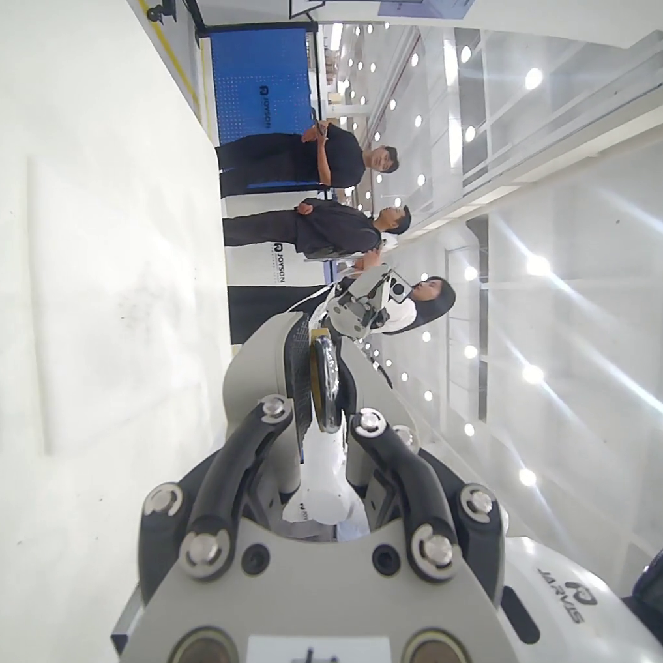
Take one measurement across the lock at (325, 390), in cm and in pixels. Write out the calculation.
Physical span ≈ 4.1 cm
Edges: (320, 328), (329, 433)
Span in pixels = √((329 - 320)² + (433 - 328)²) = 105 px
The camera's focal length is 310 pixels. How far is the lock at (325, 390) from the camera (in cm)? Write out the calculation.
Distance = focal length · physical span / span in pixels = 310 · 4.1 / 105 = 12.1 cm
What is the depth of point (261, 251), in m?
3.012
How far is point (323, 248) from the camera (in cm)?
208.3
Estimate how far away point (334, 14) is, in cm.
259.1
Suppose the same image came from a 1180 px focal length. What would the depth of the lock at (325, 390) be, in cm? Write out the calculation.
Distance = focal length · physical span / span in pixels = 1180 · 4.1 / 105 = 46.1 cm
